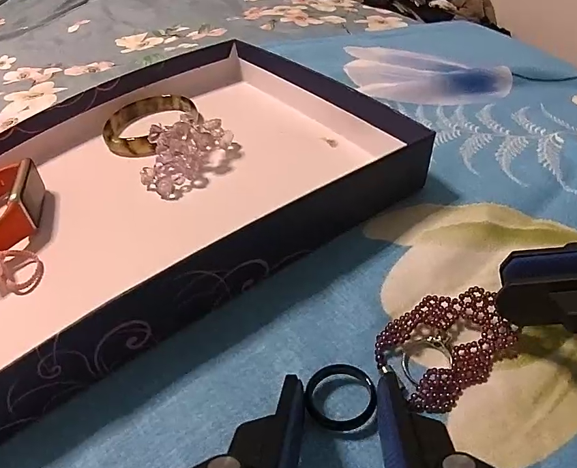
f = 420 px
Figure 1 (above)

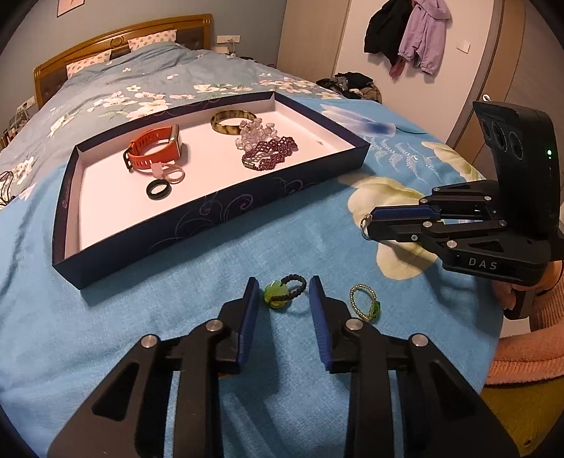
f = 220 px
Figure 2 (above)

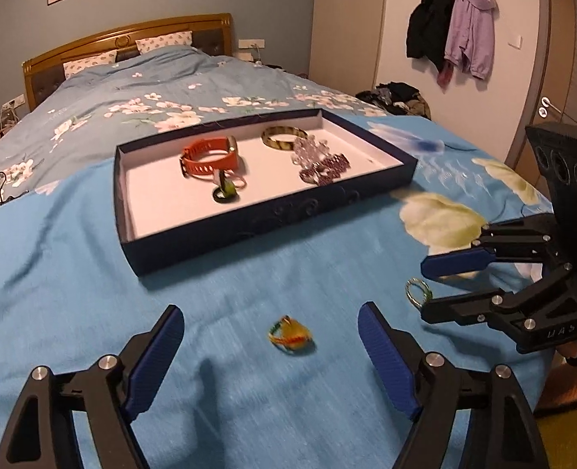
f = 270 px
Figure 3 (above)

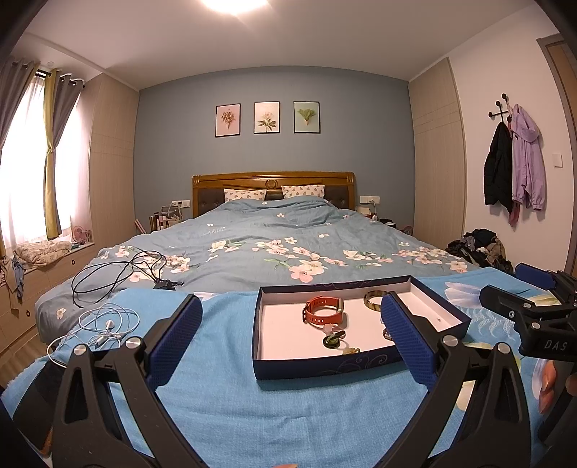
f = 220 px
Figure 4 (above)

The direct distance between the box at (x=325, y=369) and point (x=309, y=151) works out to 2.399 m.
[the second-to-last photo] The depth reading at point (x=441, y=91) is 1.358 m.
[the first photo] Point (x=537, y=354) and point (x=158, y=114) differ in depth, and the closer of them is point (x=537, y=354).
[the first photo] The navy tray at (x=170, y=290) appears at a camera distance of 0.132 m.
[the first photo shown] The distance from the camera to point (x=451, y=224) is 0.183 m.
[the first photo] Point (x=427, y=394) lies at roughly 0.125 m from the camera.
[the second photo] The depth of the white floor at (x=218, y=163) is 0.204 m.
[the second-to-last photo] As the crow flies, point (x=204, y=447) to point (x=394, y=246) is 0.196 m.
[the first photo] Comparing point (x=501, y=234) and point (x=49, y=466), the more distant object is point (x=501, y=234).
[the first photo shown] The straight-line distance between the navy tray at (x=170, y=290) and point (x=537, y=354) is 0.134 m.
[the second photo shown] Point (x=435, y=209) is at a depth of 0.145 m.
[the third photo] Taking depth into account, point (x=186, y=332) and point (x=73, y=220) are 0.172 m apart.
